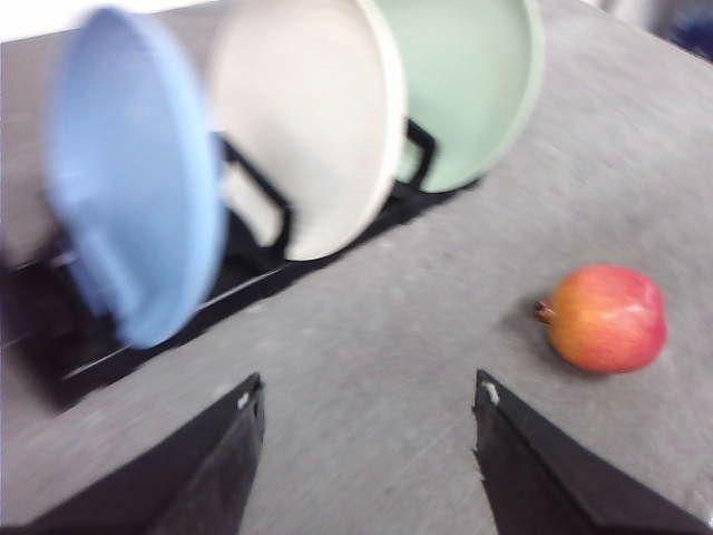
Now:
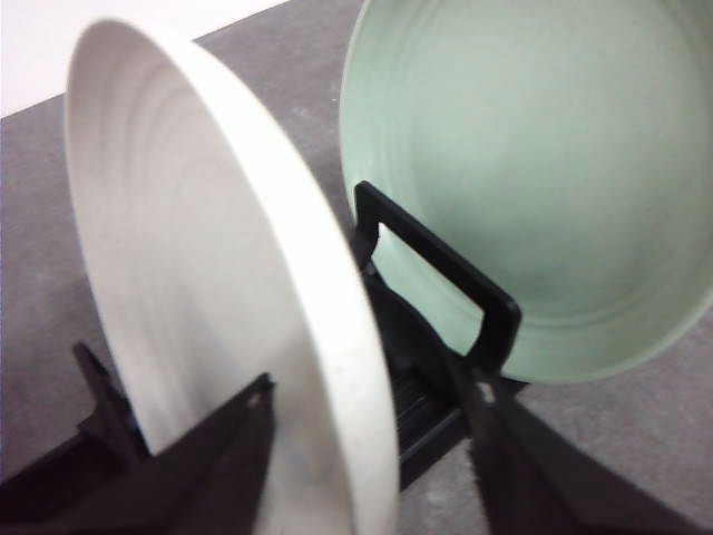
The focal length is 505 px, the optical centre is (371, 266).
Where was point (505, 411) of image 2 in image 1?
on the gripper
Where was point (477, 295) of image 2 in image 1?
[415, 139]
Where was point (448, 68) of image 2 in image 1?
[405, 28]
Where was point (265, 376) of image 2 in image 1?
on the gripper
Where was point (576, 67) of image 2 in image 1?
[469, 32]
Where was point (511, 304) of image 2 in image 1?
[431, 141]
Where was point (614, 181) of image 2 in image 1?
[482, 88]
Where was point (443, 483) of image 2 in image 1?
[388, 241]
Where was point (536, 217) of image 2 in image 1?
[445, 110]
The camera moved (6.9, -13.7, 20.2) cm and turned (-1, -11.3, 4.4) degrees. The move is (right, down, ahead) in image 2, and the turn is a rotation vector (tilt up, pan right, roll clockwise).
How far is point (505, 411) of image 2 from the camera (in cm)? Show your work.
Match in image 1: it moves with the camera, so can't triangulate
Depth by eye ≈ 10.3 cm
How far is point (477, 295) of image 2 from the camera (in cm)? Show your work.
Match in image 1: (415, 139)
Lens distortion: small
Without the rotation = (415, 139) rotated by (1, 11.3, -4.4) degrees = (508, 118)
Parallax in y = 118 - 295 = -177 px
Pixels from centre = 118 - 266 = -148 px
Depth = (focal length × move down - pixels from centre × move ahead) / parallax = (505 × (-13.7) - (-148) × 20.2) / (-177) = (-6918.5 - (-2989.6)) / (-177) = -3928.9 / (-177) = 22.2 cm
